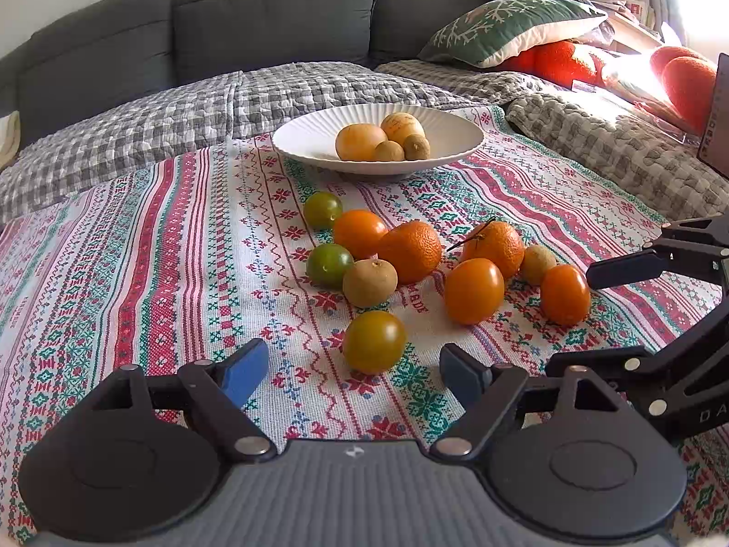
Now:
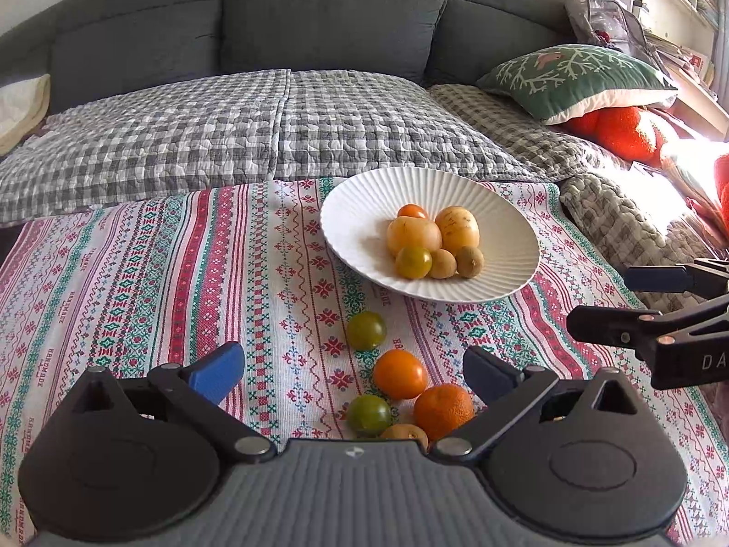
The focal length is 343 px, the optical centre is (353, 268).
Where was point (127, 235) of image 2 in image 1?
[100, 204]
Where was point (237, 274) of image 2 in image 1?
[200, 203]
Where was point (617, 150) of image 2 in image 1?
[558, 79]
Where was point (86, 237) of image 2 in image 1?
[63, 215]
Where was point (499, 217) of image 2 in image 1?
[442, 124]
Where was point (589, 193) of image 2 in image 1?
[533, 107]
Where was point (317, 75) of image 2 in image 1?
[267, 71]
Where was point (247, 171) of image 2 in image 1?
[207, 136]
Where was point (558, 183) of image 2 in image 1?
[501, 106]
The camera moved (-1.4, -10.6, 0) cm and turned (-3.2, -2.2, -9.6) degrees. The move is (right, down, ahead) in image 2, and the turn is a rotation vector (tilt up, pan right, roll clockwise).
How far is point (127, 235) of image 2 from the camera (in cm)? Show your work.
In image 1: (100, 204)
Lens distortion: too large to triangulate
Estimated depth ≈ 32.9 cm
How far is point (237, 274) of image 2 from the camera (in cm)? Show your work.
In image 1: (200, 203)
Lens distortion: too large to triangulate
Estimated depth ≈ 29.6 cm
